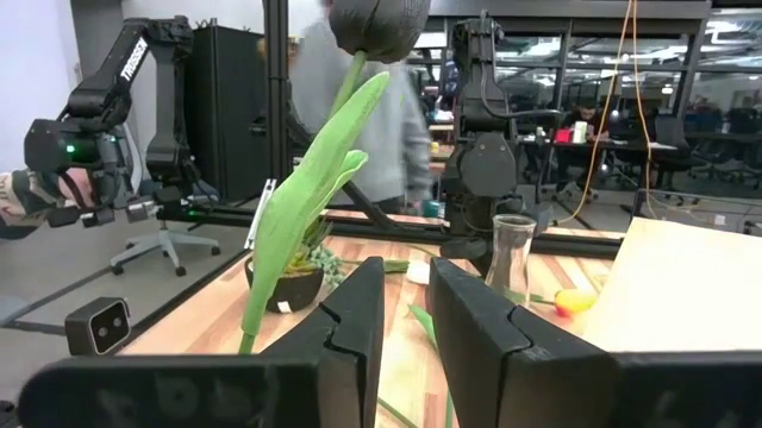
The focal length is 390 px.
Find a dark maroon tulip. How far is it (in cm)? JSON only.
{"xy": [375, 24], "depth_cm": 14.1}
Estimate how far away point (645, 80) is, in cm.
416.9
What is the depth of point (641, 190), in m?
4.210
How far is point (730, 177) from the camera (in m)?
4.071
